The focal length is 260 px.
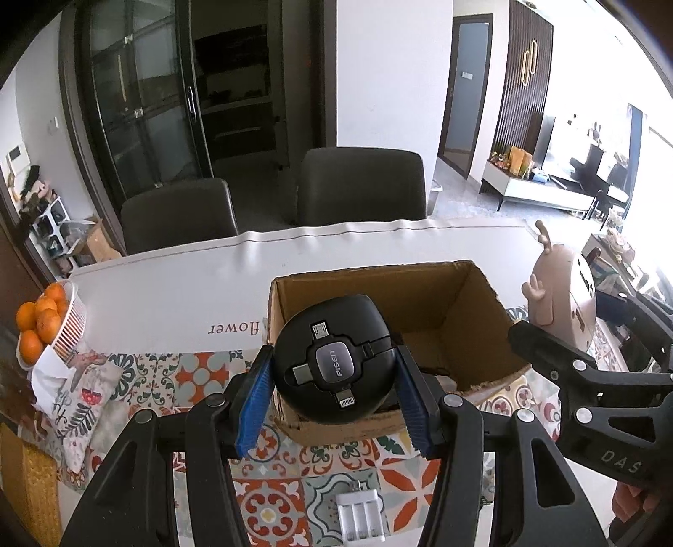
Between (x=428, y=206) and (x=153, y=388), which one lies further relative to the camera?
(x=428, y=206)

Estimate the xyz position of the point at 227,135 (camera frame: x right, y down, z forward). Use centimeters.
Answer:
(-129.8, -183.4, 257.8)

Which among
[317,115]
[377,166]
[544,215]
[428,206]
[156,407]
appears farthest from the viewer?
[544,215]

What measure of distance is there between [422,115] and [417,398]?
4.831ft

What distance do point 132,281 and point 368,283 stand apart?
0.542 m

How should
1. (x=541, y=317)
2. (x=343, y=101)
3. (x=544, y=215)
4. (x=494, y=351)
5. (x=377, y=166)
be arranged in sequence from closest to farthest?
1. (x=541, y=317)
2. (x=494, y=351)
3. (x=377, y=166)
4. (x=343, y=101)
5. (x=544, y=215)

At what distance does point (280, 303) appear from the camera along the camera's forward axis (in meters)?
0.279

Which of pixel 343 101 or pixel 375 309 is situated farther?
pixel 343 101

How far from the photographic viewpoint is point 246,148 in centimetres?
275.5

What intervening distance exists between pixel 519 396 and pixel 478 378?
128 millimetres

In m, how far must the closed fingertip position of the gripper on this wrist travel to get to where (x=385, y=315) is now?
0.208

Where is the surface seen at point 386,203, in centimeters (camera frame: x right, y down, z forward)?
(15.4, -24.1, 72.0)

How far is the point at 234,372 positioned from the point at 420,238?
467 millimetres

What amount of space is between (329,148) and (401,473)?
2.470 ft

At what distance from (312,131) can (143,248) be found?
1.144m

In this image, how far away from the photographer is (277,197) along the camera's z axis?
208.1 cm

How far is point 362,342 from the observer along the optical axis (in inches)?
4.07

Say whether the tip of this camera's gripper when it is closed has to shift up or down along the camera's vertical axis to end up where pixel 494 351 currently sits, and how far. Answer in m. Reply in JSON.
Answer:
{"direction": "down", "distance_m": 0.039}

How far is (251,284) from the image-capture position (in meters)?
0.463

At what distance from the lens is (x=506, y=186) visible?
6.274ft

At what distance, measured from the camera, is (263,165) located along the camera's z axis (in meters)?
2.635

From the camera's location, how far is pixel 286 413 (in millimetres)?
175

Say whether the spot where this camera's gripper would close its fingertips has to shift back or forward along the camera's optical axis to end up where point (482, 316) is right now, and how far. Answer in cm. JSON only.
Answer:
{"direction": "forward", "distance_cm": 13.4}

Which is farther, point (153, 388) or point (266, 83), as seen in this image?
point (266, 83)

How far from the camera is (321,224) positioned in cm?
73.0

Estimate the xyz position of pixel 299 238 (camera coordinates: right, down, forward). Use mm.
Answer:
(-74, -104, 555)

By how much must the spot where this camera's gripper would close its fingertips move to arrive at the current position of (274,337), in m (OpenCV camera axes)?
(-0.053, 0.011, 0.093)
